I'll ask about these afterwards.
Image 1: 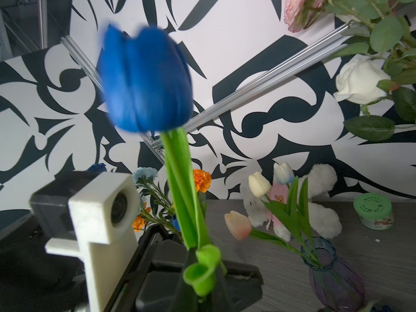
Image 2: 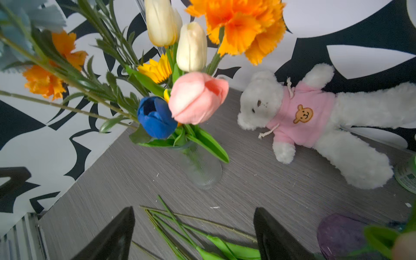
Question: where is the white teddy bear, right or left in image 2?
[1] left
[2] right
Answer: [2]

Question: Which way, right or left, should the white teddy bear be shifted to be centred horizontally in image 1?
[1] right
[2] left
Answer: [2]

